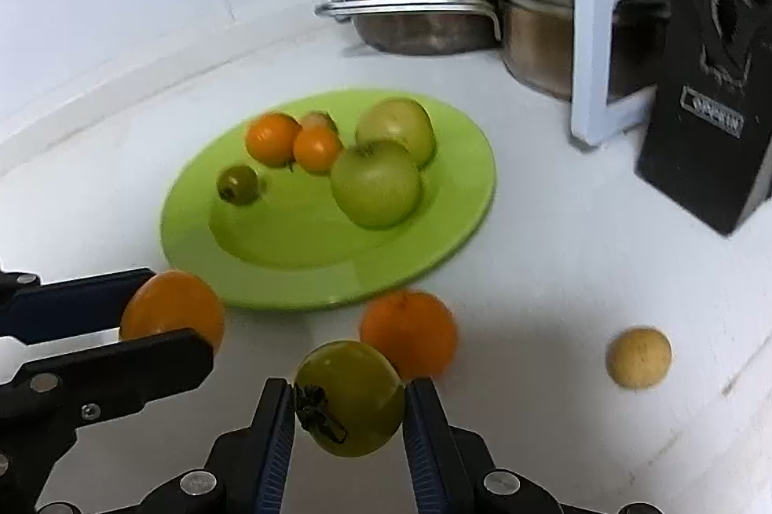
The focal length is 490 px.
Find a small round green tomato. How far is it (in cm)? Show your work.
Position in the image: (351, 397)
Edge pixels: (313, 350), (382, 445)
Size in pixels = √((382 − 313)² + (445 − 350)²) = 117 px
True size ≈ 2.8 cm
Distance from the camera = focal length × true size / size in pixels = 490 × 2.8 / 117 = 11.7 cm
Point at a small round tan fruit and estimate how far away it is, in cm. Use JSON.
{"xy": [640, 358], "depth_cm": 17.3}
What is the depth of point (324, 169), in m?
0.320
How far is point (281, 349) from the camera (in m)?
0.240
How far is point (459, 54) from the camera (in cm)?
44.2
